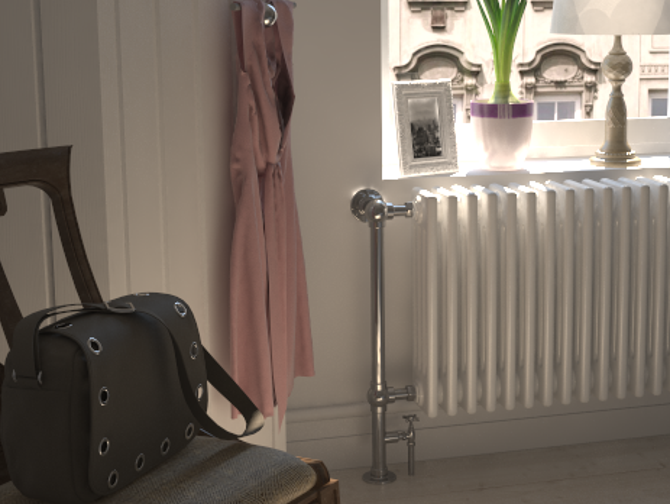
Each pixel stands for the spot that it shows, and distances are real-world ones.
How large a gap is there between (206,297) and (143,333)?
2.45 feet

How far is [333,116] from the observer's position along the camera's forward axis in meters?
2.93

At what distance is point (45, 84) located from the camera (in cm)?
215

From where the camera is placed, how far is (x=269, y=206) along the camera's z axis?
8.25 ft

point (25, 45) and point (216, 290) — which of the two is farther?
point (216, 290)

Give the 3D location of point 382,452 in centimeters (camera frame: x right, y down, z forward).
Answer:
(11, 47, 300)

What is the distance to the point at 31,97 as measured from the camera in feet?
7.06

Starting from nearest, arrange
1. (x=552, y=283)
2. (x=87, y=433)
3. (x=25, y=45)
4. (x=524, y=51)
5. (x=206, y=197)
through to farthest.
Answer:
(x=87, y=433), (x=25, y=45), (x=206, y=197), (x=552, y=283), (x=524, y=51)

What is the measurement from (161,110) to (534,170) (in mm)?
1131

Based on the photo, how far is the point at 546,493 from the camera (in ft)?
9.54

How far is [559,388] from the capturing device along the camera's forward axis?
3.03 metres

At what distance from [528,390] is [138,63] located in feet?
4.17

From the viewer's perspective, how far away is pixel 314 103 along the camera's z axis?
292cm

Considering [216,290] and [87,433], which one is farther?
[216,290]

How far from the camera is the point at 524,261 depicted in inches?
116

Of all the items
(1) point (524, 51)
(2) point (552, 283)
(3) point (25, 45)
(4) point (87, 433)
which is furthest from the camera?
(1) point (524, 51)

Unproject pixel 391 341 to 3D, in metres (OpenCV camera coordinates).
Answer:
(0.14, 0.21, 3.07)

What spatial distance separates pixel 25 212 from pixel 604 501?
1446mm

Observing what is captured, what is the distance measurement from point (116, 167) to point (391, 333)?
104 centimetres

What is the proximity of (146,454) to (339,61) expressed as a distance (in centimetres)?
139

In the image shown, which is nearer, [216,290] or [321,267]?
[216,290]

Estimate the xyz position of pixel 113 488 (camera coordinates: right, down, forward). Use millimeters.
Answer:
(-283, 304, 1678)

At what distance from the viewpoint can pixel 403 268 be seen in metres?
3.04
